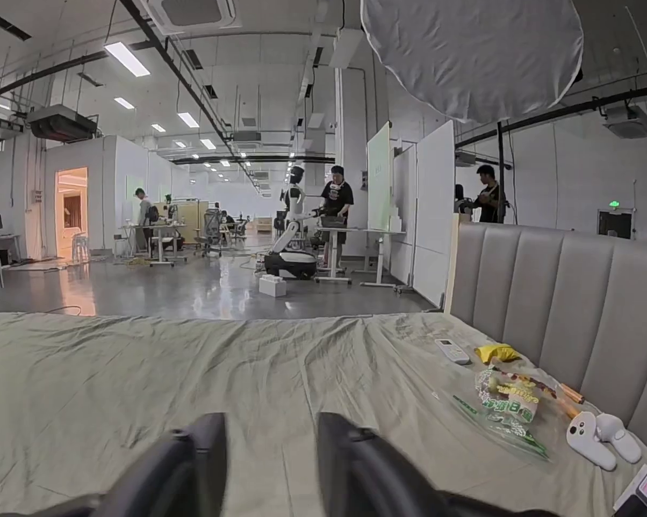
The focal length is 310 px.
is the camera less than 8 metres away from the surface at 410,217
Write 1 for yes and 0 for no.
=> 1
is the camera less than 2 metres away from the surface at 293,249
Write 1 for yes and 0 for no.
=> 0
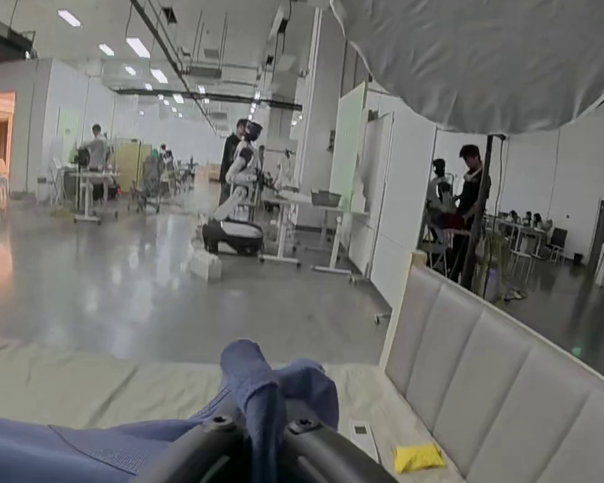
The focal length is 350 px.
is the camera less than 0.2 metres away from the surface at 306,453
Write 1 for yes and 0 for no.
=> 1
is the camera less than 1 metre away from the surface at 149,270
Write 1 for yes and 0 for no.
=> 0
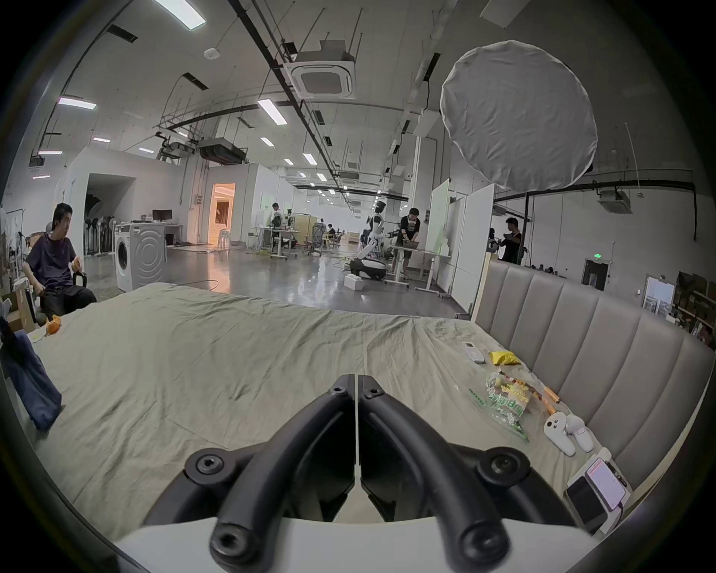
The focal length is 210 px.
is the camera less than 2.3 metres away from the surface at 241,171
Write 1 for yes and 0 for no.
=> 0
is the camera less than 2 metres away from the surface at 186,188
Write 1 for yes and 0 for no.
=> 0
